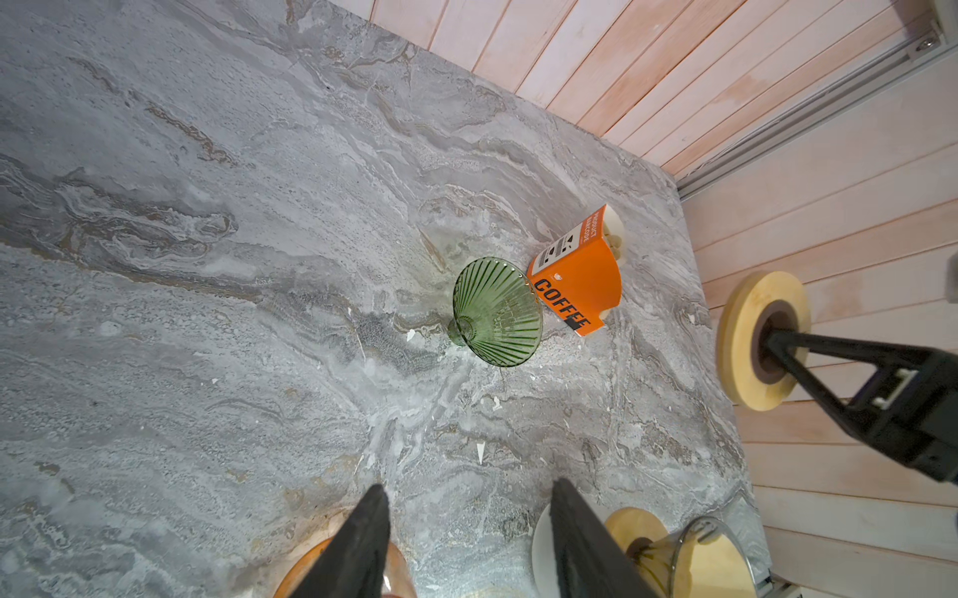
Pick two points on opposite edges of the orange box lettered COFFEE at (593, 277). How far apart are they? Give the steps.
True span ≈ 9.9 cm
Edge pixels: (562, 236), (616, 306)
Span in pixels = √((616 - 562)² + (306 - 236)²) = 88 px
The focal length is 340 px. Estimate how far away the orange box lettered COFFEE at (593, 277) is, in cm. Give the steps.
Distance = focal length · true span / span in pixels = 340 · 9.9 / 88 = 38.2 cm
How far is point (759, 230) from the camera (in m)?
0.654
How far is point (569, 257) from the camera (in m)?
0.377
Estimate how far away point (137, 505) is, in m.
0.216
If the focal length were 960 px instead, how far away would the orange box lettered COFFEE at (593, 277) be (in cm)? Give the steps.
Distance = focal length · true span / span in pixels = 960 · 9.9 / 88 = 108.0 cm
